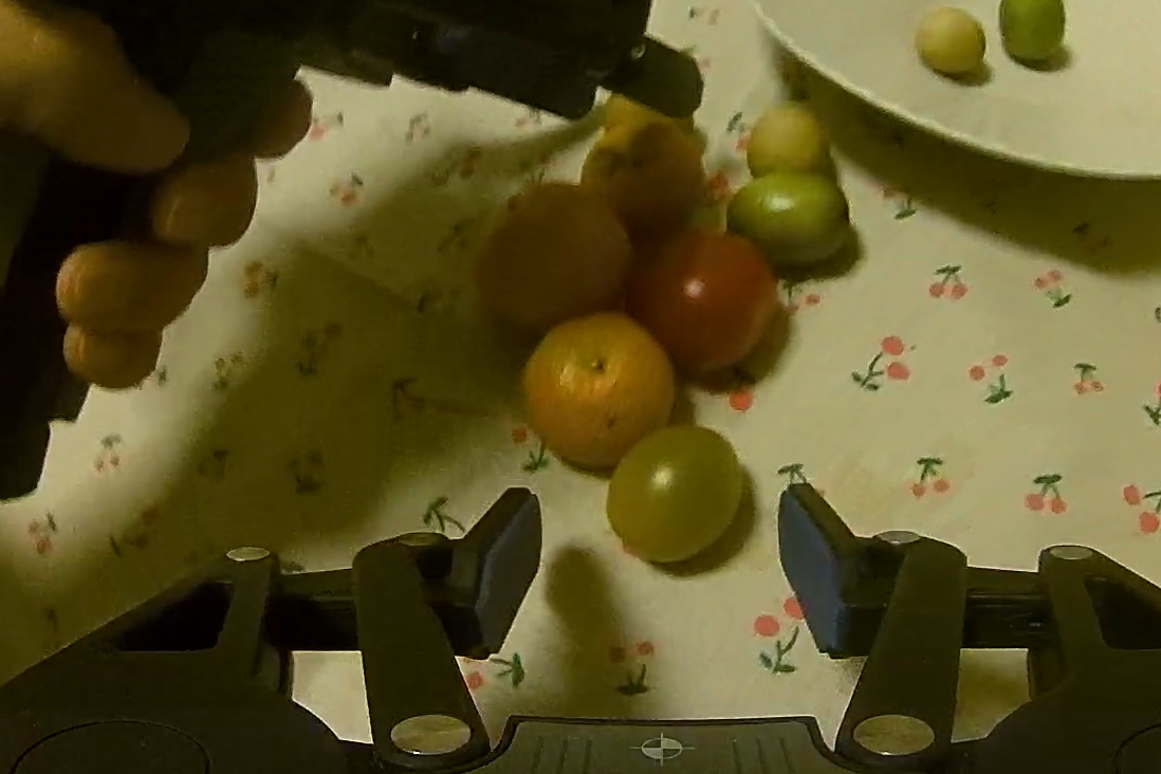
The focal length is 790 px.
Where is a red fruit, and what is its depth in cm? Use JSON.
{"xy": [703, 298], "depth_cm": 18.9}
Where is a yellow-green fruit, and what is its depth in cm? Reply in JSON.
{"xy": [675, 494], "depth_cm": 16.2}
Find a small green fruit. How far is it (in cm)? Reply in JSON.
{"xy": [1031, 18], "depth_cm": 25.4}
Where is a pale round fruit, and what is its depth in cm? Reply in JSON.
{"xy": [950, 41], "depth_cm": 25.2}
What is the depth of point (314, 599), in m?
0.08
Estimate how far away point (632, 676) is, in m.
0.16
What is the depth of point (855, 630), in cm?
9.4
